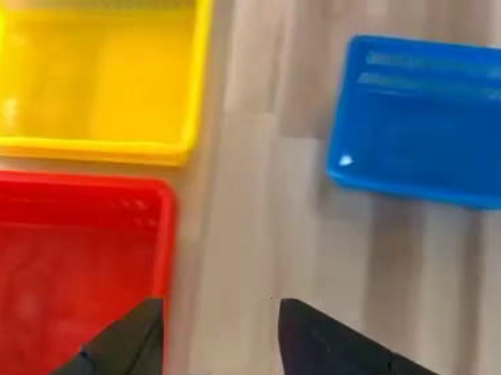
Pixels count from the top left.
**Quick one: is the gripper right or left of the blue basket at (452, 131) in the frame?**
left

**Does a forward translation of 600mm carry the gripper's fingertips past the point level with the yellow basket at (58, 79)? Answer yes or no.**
yes

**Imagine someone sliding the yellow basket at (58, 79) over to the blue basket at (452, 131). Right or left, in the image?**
right

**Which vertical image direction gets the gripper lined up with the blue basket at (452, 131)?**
up

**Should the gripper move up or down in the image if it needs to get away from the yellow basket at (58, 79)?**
down

